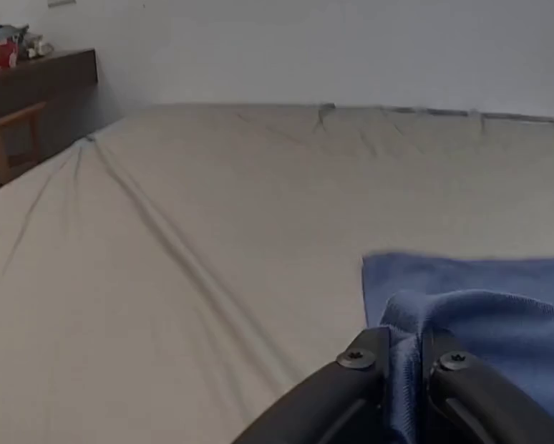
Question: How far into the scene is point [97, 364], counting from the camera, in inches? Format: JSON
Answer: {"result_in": 16.6}

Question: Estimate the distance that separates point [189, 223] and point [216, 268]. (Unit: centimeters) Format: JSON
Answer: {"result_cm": 14.6}

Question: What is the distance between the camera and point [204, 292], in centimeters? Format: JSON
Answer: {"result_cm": 52.5}

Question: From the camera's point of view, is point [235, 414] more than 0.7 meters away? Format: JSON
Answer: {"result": false}

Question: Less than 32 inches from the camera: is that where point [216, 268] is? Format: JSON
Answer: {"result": true}

